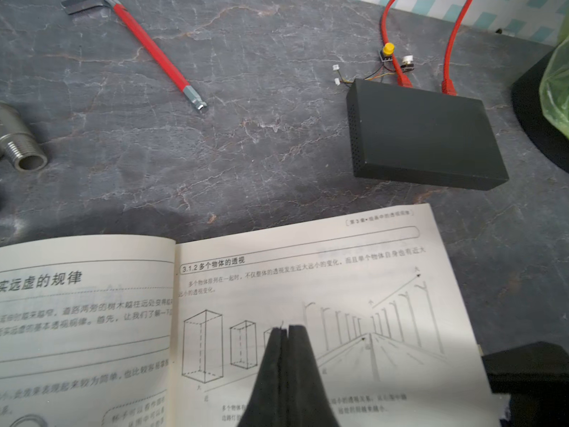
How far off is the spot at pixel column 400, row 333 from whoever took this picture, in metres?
0.144 m

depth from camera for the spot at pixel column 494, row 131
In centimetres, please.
29.8 cm

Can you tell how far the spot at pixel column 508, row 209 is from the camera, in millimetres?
257 mm

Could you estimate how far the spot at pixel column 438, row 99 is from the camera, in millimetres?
262 mm

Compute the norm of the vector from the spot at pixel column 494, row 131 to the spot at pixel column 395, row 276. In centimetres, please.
27.6 cm

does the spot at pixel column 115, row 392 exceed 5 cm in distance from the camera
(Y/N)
Y

